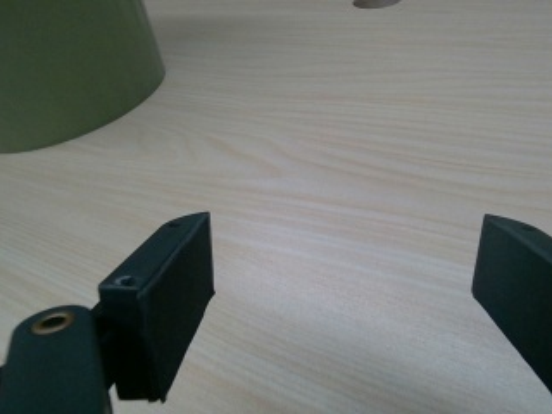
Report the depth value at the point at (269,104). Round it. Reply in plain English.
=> Estimated at 27 cm.
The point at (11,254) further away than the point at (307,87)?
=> no
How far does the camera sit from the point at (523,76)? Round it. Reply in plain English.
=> 23 cm or so.
